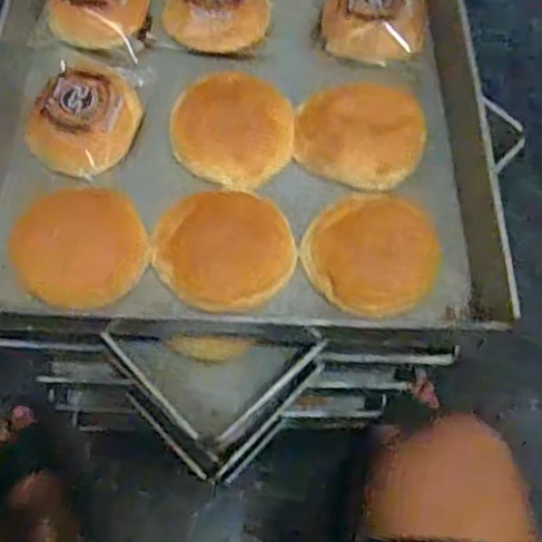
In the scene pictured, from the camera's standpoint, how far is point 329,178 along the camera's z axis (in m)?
0.558

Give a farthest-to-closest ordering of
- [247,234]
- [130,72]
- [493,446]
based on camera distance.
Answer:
[130,72], [247,234], [493,446]

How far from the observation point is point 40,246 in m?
0.486

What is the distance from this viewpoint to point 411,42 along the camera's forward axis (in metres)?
0.611

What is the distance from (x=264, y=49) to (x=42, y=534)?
25.13 inches

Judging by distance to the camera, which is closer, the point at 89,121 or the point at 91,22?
the point at 89,121

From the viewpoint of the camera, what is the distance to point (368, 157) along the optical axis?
548 millimetres

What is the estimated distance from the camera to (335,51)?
61.4cm

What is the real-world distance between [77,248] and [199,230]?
0.097m

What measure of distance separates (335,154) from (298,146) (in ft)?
0.135

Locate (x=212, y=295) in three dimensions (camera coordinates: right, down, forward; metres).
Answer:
(-0.046, 0.018, 0.501)

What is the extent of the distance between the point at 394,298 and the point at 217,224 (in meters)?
0.148

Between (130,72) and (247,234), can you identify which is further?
(130,72)

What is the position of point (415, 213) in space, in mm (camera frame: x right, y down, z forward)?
(111, -46, 510)

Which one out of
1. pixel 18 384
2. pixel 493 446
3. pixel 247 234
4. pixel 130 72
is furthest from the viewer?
pixel 18 384

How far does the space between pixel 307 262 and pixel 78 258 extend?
0.593 ft

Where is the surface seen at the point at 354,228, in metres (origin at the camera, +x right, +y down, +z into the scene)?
(0.065, -0.035, 0.514)

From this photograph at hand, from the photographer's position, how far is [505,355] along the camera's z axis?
1.183 m

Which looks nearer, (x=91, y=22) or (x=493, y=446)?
(x=493, y=446)

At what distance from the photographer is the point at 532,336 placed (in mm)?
1129

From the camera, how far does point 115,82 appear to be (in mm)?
543

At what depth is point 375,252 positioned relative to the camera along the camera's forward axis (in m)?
0.506

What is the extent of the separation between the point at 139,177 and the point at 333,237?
0.579 ft
